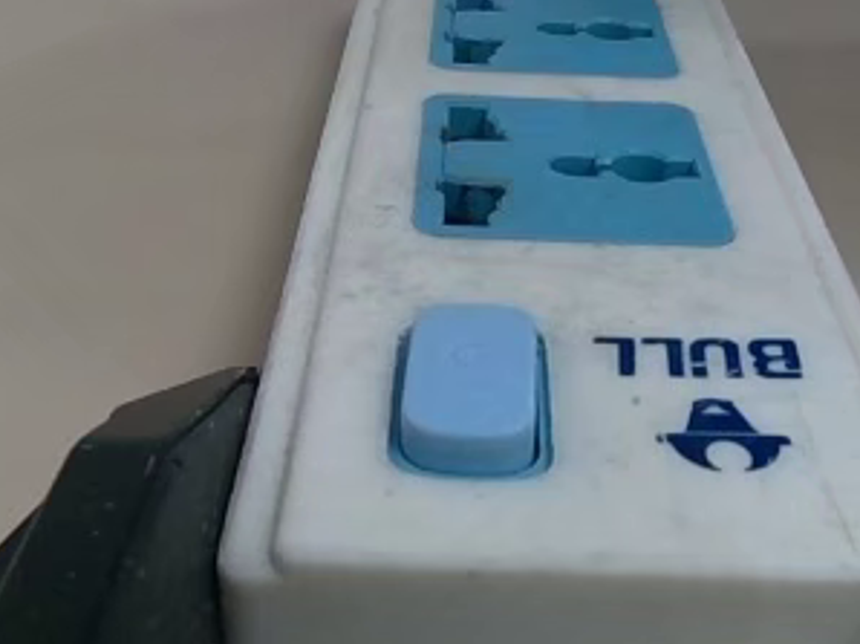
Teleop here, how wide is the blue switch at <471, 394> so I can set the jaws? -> 1.2 cm
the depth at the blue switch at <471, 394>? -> 9.1 cm
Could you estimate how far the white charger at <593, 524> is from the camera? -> 8.4 cm
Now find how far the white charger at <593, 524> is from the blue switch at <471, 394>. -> 1.4 cm
